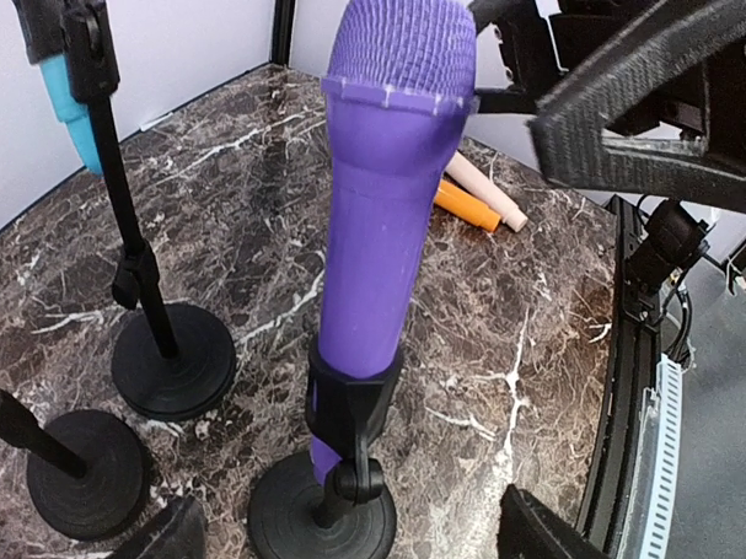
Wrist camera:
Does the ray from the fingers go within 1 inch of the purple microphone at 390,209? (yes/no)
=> no
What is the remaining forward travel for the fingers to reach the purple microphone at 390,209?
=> About 6.4 centimeters along the axis.
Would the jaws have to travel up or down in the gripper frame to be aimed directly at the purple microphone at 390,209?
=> It's up in the gripper's frame.
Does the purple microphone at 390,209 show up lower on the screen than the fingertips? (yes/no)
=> No.
